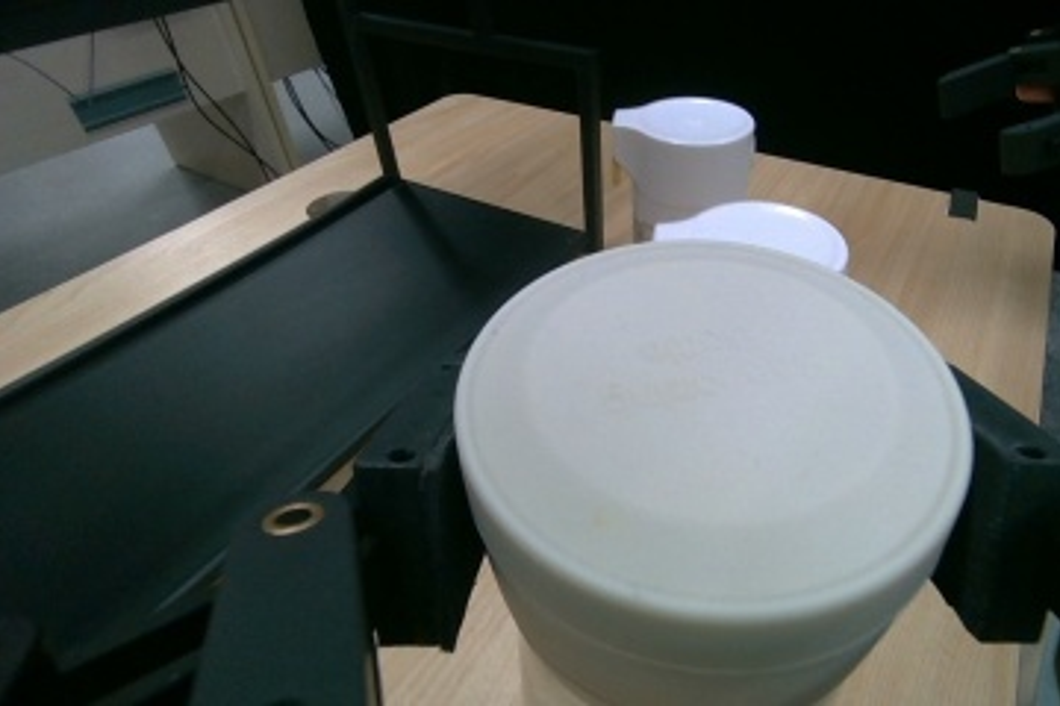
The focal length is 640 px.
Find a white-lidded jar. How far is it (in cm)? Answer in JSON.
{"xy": [711, 419], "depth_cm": 6.9}
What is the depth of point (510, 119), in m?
0.67
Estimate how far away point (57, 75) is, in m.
1.21
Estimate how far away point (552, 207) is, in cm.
52.1
